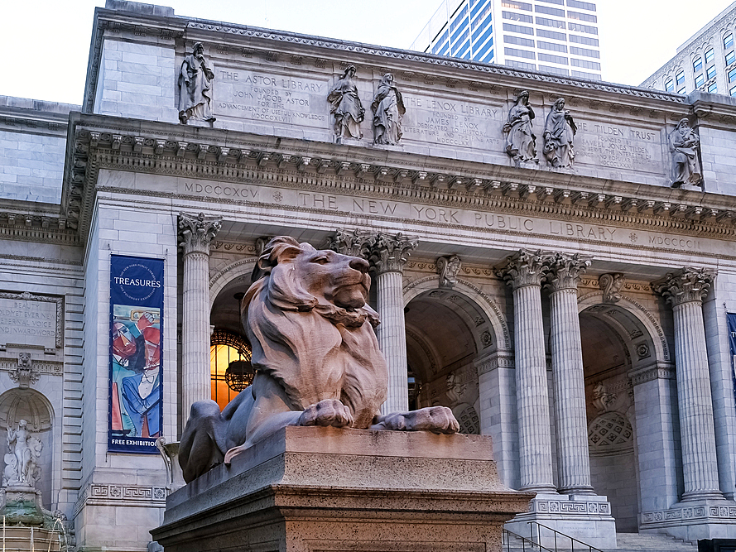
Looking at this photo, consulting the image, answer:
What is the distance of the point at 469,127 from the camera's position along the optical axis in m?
35.9

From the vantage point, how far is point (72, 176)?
31.6 meters

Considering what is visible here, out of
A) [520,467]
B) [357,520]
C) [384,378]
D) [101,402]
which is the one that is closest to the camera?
[357,520]

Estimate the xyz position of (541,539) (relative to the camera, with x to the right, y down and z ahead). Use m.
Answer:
(5.30, 8.07, 31.40)

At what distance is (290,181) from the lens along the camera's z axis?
106 feet

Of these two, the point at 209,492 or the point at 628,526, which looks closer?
the point at 209,492

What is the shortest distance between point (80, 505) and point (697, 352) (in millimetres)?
21487

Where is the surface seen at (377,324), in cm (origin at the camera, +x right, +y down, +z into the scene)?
(9, 45, 966)

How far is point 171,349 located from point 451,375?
13.2m

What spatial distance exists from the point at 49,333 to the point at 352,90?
12.8 metres

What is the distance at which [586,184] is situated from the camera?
3479cm

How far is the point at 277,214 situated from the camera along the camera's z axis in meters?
32.0

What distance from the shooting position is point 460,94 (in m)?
36.1

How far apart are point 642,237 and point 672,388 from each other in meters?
5.77

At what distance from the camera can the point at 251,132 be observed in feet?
106

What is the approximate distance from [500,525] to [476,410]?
97.3ft

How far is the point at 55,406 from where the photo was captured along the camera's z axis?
109 feet

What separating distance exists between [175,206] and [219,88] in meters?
4.59

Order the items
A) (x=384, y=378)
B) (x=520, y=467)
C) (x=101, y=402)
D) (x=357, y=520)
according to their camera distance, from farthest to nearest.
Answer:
(x=520, y=467), (x=101, y=402), (x=384, y=378), (x=357, y=520)

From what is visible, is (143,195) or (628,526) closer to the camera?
(143,195)

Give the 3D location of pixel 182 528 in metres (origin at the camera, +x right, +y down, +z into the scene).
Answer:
(-1.83, 2.49, 10.09)

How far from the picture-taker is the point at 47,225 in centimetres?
3419

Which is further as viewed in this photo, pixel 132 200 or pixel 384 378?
pixel 132 200
